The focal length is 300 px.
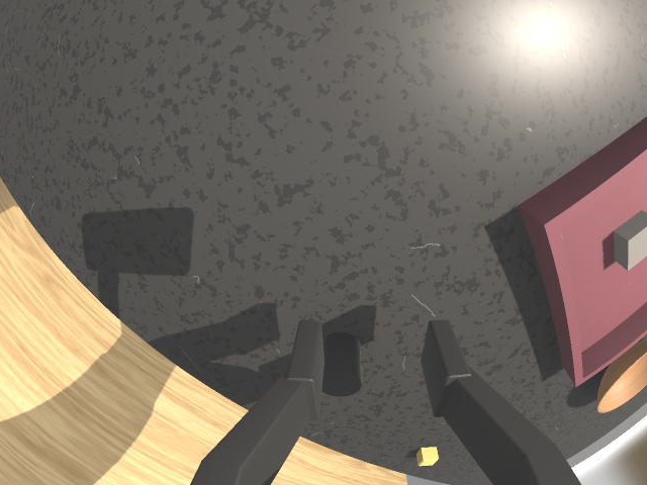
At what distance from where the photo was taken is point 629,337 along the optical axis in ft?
0.456

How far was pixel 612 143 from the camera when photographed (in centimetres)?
10.2

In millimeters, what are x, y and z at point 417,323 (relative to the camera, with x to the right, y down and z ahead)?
(54, 48, 165)

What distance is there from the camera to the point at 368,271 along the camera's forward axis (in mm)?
152

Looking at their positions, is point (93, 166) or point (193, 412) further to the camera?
point (193, 412)

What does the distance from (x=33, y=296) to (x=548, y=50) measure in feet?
1.932

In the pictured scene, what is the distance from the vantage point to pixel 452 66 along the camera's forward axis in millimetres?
104

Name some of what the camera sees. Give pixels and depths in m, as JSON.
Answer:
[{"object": "block", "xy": [635, 239], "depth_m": 0.108}, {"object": "cube", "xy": [427, 456], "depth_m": 0.228}, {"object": "cylinder", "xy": [342, 365], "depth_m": 0.148}, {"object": "tray", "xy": [589, 237], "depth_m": 0.127}, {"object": "bowl", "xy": [633, 375], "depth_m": 0.175}]

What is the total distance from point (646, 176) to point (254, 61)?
235 mm

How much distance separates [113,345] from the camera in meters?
0.356

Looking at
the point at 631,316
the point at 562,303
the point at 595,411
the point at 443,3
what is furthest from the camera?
the point at 595,411

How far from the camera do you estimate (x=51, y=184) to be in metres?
0.146

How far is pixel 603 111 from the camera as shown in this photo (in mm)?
97

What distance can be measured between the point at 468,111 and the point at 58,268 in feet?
1.808

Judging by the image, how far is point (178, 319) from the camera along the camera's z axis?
0.182 m

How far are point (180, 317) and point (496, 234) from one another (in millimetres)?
199

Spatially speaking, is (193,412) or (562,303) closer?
(562,303)

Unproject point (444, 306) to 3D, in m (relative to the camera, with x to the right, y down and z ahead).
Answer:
(0.069, 0.037, 0.158)
